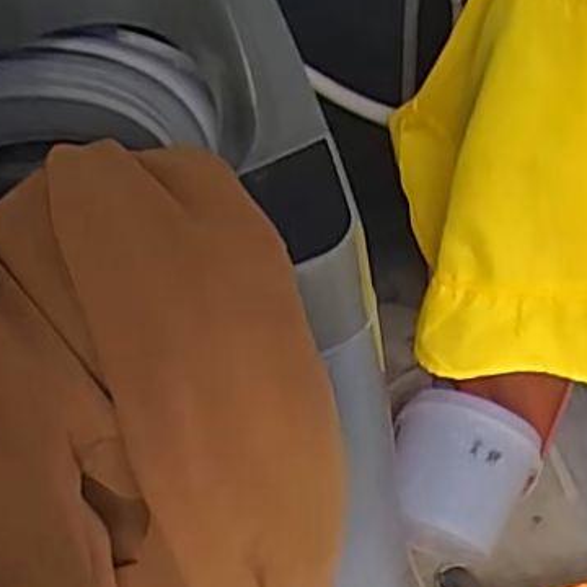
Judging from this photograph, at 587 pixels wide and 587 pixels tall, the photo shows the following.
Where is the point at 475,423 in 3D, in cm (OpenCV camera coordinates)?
(23.5, 16.7, 121.9)

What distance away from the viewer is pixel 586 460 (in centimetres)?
129.5

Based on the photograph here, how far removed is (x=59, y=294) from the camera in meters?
0.48

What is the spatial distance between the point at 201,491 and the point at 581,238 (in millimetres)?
375

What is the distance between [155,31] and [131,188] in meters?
0.34

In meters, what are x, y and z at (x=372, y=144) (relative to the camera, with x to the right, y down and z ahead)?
(0.082, -0.151, 1.003)

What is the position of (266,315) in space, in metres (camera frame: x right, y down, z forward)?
(-0.013, 0.012, 0.495)

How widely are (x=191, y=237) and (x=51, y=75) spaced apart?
16.68 inches

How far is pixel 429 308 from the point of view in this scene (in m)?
0.79

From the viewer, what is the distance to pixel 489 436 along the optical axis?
121.3 centimetres

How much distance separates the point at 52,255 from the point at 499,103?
355 mm

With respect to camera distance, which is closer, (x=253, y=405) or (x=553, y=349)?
(x=253, y=405)

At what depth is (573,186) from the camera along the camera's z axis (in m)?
0.71

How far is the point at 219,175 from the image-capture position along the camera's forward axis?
1.696 ft

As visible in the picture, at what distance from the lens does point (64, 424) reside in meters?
0.47

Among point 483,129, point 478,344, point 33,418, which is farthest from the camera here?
point 478,344

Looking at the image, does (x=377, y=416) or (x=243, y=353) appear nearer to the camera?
(x=243, y=353)

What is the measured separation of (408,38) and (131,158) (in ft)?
3.75

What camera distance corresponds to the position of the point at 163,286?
48.8cm

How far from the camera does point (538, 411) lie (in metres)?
1.24

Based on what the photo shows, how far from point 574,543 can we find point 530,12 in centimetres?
86.9

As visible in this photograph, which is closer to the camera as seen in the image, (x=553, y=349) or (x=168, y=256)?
(x=168, y=256)

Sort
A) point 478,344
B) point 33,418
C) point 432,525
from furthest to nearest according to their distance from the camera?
point 432,525, point 478,344, point 33,418
